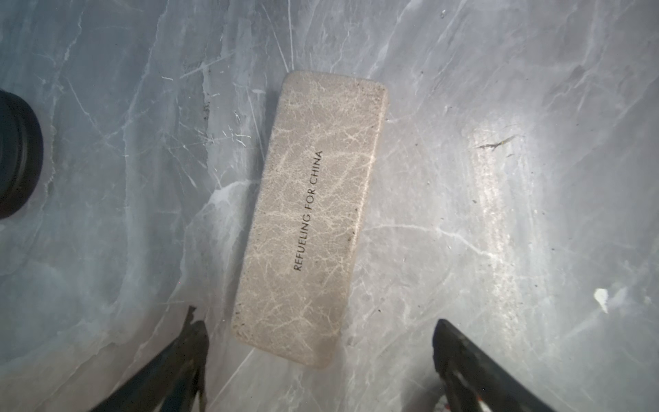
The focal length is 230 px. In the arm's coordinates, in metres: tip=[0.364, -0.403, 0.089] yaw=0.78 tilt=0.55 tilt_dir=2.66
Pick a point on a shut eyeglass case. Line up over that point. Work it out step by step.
Shut eyeglass case: at (313, 199)
Where the gripper would land: (335, 300)
Gap right in the image ≈ -0.012 m
Gap up in the image ≈ 0.054 m
Image right, in the arm's axes = (cos(yaw), sin(yaw)) = (cos(0.78), sin(0.78)) = (0.711, 0.703)
Image up, in the arm's axes = (-sin(yaw), cos(yaw)) = (-0.703, 0.711)
Move = gap right · image right + gap up · image up = -0.012 · (0.711, 0.703) + 0.054 · (-0.703, 0.711) = (-0.046, 0.030) m
Goal = tip + move = (0.364, -0.403) + (-0.046, 0.030) = (0.318, -0.373) m
Distance to move = √((-0.046)² + 0.030²) = 0.055 m
Lined up already (within 0.02 m)? 0.055 ≥ 0.02, so no
